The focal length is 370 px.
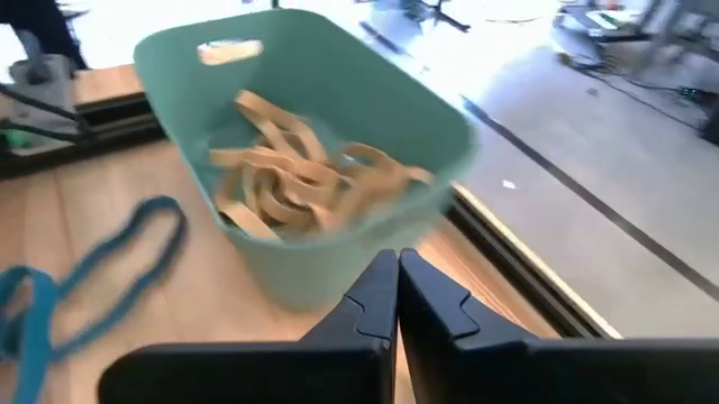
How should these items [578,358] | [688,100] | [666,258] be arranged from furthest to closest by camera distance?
1. [688,100]
2. [666,258]
3. [578,358]

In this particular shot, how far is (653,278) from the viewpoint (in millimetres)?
1401

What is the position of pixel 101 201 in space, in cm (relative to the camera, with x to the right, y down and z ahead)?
(-24.7, 0.0, 33.6)

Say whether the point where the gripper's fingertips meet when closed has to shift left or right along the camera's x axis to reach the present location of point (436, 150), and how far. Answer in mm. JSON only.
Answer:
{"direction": "right", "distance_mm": 47}

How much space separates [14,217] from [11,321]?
115mm

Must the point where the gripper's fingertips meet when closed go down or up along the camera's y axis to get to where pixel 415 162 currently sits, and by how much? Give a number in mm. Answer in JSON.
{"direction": "up", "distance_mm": 54}

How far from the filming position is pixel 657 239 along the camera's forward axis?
152.9 centimetres

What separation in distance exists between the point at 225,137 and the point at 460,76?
2.192 m

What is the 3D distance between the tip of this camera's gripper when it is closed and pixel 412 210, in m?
0.113

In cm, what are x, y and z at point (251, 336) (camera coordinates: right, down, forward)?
(-8.5, 9.9, 26.7)

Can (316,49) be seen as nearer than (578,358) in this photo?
No

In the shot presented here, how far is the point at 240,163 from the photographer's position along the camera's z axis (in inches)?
13.27

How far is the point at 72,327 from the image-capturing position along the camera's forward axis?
0.259m

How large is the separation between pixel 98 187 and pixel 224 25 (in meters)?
0.197

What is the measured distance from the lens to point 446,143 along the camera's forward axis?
0.287 meters

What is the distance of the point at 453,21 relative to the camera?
2902mm

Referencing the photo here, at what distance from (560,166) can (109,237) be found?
191.4cm

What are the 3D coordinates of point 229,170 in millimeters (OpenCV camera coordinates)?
(-129, -30, 344)

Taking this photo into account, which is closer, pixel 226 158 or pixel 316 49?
pixel 226 158

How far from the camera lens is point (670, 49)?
2559mm

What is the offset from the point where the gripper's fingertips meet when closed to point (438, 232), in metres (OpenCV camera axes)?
(0.058, 0.011, 0.237)

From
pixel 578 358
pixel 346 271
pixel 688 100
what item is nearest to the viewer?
pixel 578 358

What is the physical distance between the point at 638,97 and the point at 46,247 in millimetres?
2946

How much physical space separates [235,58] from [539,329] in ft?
1.239

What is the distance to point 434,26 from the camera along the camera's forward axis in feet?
9.296

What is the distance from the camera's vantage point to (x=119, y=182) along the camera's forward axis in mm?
354

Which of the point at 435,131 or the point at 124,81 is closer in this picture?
the point at 435,131
